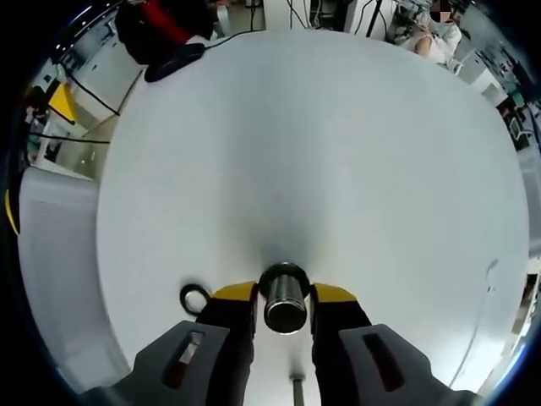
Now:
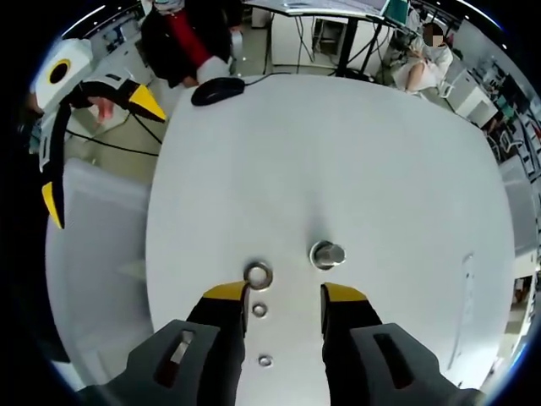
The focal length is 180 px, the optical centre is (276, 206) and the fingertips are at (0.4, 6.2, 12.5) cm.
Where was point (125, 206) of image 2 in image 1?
[77, 208]
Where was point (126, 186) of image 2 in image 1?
[77, 188]
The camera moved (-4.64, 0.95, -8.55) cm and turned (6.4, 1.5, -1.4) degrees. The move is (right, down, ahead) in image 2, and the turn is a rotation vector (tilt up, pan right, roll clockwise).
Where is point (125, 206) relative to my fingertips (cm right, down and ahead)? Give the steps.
Match in image 1: (77, 208)
Lens distortion: too large to triangulate
Estimated depth ~ 20.8 cm
Right of the camera ~ -23.8 cm
Down from the camera ~ 0.0 cm
Offset = (right, down, depth) - fingertips = (-23.8, 0.0, 20.8) - (0.4, 6.2, 12.5) = (-24.2, -6.2, 8.3) cm
Between the fingers? no
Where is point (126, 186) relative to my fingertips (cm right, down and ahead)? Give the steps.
Match in image 1: (77, 188)
Lens distortion: too large to triangulate
Estimated depth ~ 20.6 cm
Right of the camera ~ -23.5 cm
Down from the camera ~ -3.1 cm
Offset = (right, down, depth) - fingertips = (-23.5, -3.1, 20.6) - (0.4, 6.2, 12.5) = (-23.9, -9.3, 8.1) cm
Between the fingers? no
